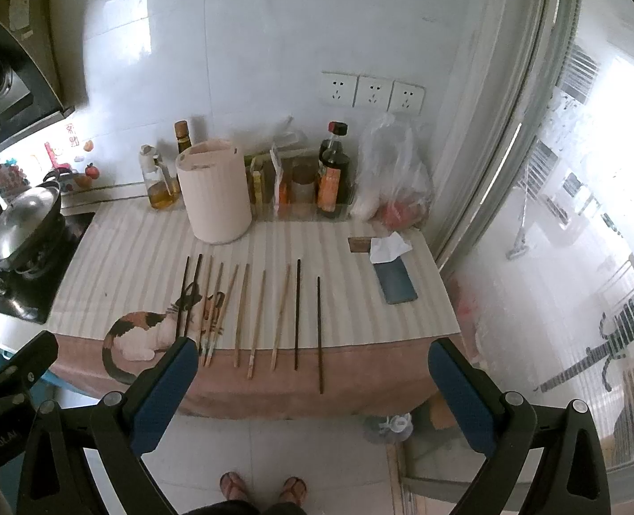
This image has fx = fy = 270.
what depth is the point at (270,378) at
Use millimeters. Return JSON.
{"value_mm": 447}
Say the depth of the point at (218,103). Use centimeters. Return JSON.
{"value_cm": 53.0}
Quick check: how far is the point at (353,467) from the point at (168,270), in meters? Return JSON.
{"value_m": 1.074}
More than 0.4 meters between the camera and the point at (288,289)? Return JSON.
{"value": true}
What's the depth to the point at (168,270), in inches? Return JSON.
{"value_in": 21.7}
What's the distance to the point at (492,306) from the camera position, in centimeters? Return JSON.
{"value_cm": 64.2}
